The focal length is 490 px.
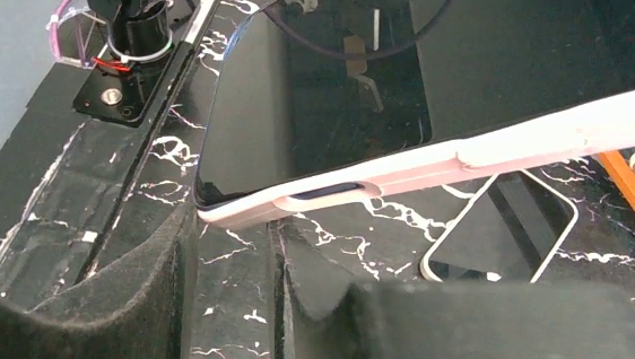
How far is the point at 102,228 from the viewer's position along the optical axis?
38.7 cm

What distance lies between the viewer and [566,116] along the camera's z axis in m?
0.076

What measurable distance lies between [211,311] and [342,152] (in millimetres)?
293

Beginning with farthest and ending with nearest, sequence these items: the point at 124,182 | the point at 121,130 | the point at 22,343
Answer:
the point at 121,130 → the point at 124,182 → the point at 22,343

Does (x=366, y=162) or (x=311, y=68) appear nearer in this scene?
(x=366, y=162)

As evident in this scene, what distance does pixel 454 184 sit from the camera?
0.463 m

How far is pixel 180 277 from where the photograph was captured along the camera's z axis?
107mm

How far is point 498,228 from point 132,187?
1.040 ft

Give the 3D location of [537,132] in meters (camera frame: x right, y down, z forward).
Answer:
(0.033, -0.007, 0.079)

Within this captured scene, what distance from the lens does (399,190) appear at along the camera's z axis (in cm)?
10.5

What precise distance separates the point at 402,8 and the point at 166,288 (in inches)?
3.13

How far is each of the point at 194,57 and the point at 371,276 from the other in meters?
0.288

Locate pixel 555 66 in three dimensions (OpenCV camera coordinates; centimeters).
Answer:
(3.6, -1.8, 8.0)

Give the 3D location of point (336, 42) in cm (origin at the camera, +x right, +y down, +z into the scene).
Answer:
(0.4, -3.5, 12.5)

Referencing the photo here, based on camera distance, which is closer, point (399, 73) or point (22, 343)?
point (22, 343)

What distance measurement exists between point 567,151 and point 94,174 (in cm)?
40.7

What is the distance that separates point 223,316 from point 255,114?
26.6cm

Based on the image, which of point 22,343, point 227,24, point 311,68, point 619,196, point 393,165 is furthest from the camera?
point 227,24

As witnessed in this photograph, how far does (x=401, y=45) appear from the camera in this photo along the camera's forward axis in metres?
0.108

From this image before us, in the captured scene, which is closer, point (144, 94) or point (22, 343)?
point (22, 343)

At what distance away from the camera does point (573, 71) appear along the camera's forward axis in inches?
3.03

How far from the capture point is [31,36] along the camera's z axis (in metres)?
0.486

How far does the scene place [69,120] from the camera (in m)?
0.435
